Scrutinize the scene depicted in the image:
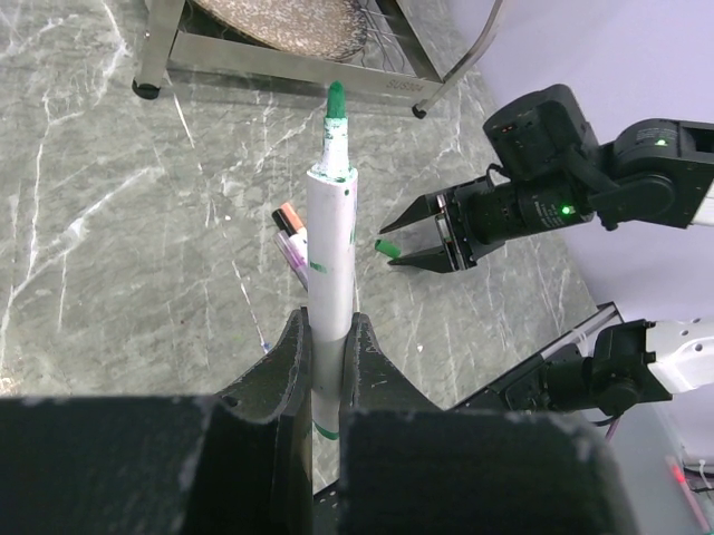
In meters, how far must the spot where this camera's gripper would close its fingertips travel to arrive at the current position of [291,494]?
0.09

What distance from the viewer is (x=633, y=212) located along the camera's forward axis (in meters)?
0.34

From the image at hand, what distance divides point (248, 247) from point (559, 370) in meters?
0.41

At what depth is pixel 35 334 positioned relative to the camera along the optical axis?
11.54 inches

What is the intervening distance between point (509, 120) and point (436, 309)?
23.8 cm

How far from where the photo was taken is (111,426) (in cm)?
3.3

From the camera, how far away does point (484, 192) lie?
1.416 feet

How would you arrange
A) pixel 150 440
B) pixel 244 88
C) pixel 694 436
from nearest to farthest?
pixel 150 440 < pixel 244 88 < pixel 694 436

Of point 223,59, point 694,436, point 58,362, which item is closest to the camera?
point 58,362

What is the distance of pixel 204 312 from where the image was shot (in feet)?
1.19

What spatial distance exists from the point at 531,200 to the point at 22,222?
0.41 m

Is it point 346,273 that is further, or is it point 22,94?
point 22,94

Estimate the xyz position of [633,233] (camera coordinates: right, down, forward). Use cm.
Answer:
(46.4, -6.2, 72.4)

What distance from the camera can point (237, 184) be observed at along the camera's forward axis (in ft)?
1.40

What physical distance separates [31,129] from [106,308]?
15.5 cm

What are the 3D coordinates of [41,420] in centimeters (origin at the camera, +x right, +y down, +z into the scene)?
(-2.4, 1.2, 3.3)

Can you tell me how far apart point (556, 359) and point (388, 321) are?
0.28 meters

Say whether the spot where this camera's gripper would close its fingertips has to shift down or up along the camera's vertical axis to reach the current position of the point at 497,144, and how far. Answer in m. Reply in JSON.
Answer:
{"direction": "up", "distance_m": 0.125}

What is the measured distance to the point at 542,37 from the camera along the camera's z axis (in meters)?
0.76

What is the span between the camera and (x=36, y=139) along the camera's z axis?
1.111ft

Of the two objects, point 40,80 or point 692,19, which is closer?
point 40,80

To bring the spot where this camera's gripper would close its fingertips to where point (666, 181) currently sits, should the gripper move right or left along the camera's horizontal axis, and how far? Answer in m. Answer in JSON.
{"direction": "right", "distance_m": 0.234}

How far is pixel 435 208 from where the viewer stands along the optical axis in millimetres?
443

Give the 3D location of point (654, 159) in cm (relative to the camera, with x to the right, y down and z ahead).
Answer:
(22.1, -8.2, 32.0)

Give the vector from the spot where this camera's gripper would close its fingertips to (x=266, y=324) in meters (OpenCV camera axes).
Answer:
(-0.074, 0.031, 0.241)

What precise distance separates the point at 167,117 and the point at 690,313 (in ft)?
2.62

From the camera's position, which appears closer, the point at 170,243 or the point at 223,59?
the point at 170,243
